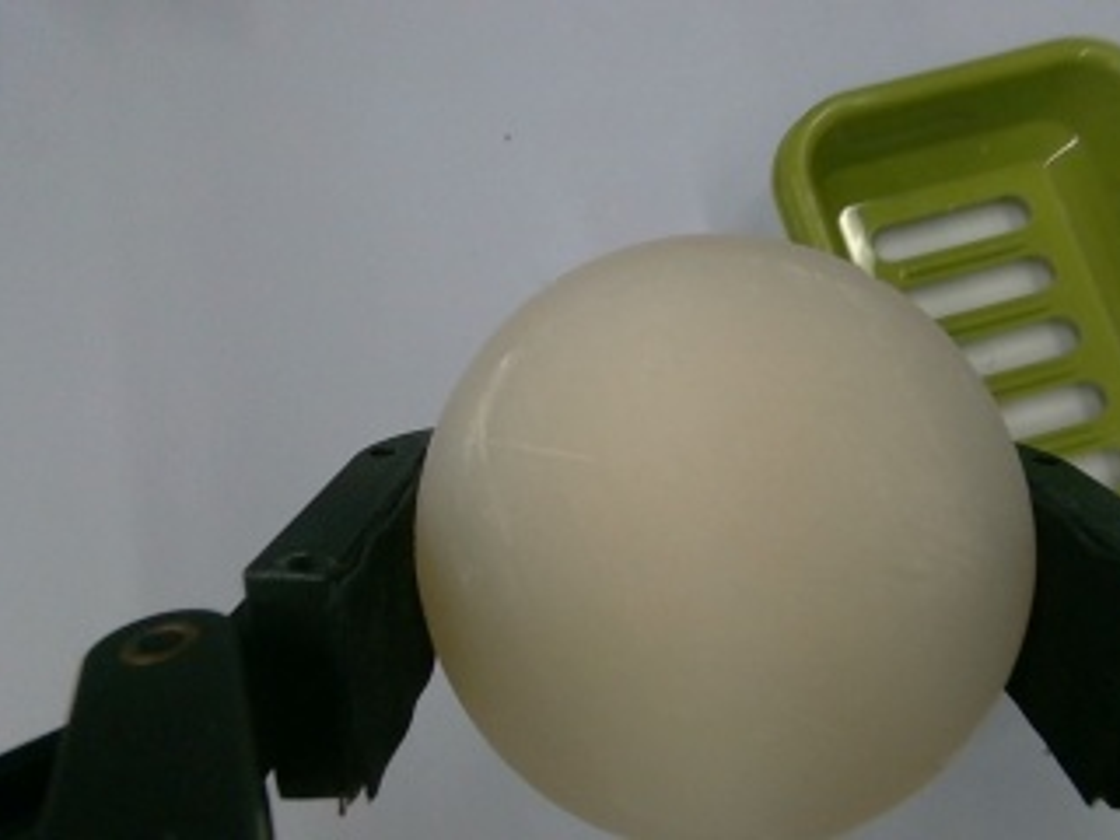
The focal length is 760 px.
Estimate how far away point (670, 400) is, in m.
0.07
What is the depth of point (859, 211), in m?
0.20
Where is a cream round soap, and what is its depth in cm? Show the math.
Pixel: (726, 523)
Edge pixels: (418, 537), (1030, 537)
Size in the image = 1030 - 418 = 612 px
True size ≈ 6.2 cm
Distance = focal length · true size / size in the image = 760 · 6.2 / 612 = 7.7 cm
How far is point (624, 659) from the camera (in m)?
0.07
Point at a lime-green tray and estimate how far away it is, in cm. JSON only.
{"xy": [995, 176], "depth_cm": 19.7}
